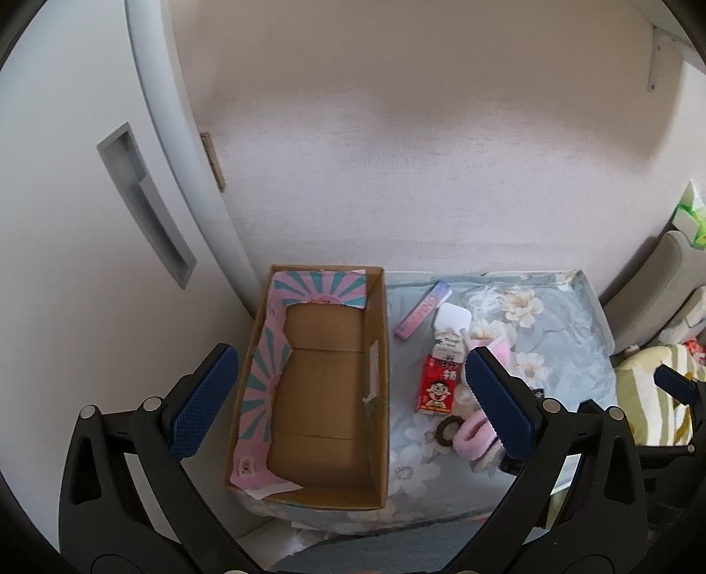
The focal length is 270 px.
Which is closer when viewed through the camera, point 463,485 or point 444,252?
point 463,485

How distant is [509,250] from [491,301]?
0.348 feet

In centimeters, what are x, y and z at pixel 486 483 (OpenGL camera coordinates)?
(20.0, -28.8, -28.9)

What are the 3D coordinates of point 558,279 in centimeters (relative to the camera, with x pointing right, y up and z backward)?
(47.9, 2.3, -49.8)

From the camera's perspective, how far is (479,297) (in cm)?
48.7

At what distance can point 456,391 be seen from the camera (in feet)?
1.259

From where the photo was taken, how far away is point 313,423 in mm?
367

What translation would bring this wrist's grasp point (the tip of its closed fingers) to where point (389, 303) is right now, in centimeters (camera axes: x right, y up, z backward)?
(7.0, 0.8, -36.7)

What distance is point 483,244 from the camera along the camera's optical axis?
447mm

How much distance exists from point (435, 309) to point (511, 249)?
19.2 cm

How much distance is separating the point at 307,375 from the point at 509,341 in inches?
14.25

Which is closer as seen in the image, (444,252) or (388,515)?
(388,515)

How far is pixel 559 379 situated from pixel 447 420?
0.241 m

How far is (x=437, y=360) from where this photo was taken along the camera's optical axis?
16.23 inches

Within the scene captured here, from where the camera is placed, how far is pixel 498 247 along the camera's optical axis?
45.3 centimetres

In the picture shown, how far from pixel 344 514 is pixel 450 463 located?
16.8cm

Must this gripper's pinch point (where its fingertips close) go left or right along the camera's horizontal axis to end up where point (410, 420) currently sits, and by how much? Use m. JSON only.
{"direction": "right", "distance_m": 0.087}

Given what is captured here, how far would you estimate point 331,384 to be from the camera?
0.406 m

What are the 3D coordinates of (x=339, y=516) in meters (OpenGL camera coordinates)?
(-0.018, -0.314, -0.279)

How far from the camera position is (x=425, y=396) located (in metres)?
0.377

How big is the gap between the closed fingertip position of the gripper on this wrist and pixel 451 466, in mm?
324

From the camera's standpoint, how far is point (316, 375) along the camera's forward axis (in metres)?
0.416

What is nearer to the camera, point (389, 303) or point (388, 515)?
point (388, 515)

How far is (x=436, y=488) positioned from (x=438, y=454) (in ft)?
0.175

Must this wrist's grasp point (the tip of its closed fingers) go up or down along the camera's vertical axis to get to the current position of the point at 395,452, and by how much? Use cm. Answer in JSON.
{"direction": "down", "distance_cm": 20.0}
